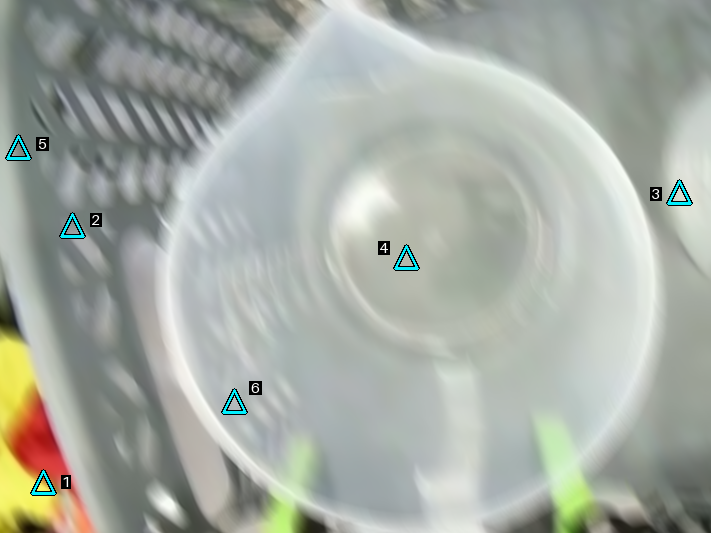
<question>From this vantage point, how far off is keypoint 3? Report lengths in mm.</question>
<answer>172</answer>
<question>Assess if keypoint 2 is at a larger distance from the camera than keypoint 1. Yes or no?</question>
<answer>no</answer>
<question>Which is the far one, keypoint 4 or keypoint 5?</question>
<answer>keypoint 4</answer>
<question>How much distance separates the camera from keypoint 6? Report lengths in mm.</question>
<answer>120</answer>
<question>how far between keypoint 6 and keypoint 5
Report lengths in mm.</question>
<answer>73</answer>
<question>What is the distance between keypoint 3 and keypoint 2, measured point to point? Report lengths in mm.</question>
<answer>180</answer>
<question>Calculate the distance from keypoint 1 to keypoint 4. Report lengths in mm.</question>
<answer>1230</answer>
